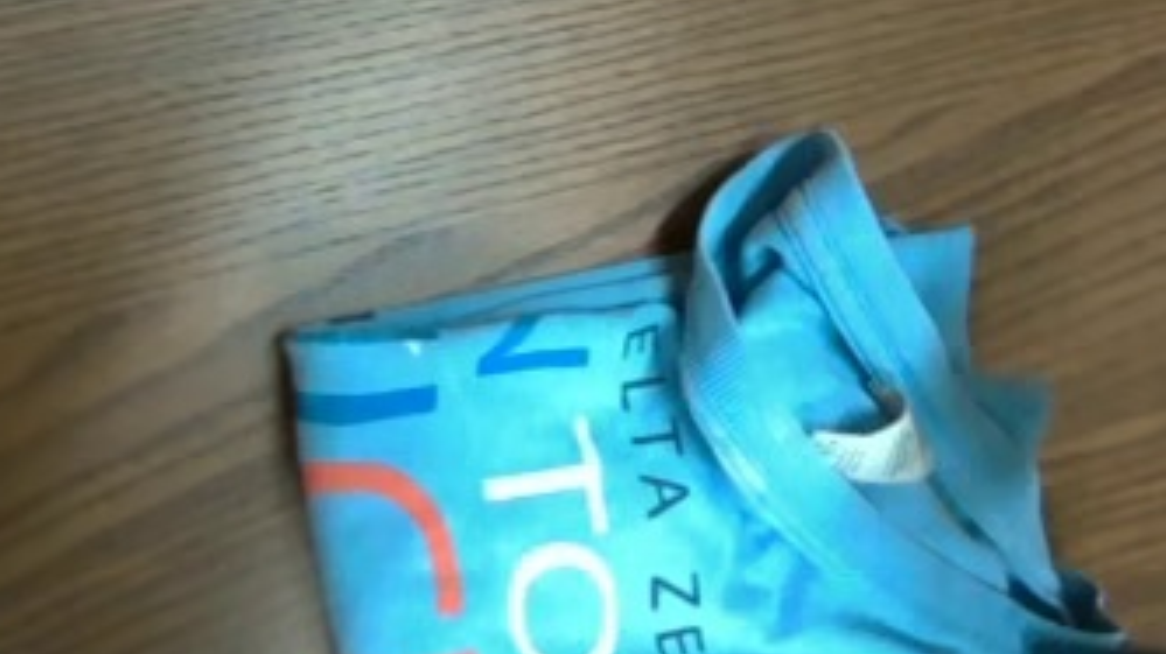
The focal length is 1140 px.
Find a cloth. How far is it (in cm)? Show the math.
Location: (698, 585)
Opposite edges: (336, 640), (1037, 483)
Size in the image = sqrt((1037 - 336)^2 + (640 - 483)^2) = 718 px
True size ≈ 21.2 cm
Depth = focal length * true size / size in the image = 1140 * 21.2 / 718 = 33.7 cm
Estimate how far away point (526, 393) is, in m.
0.310
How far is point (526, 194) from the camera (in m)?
0.330
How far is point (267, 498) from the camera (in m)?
0.317
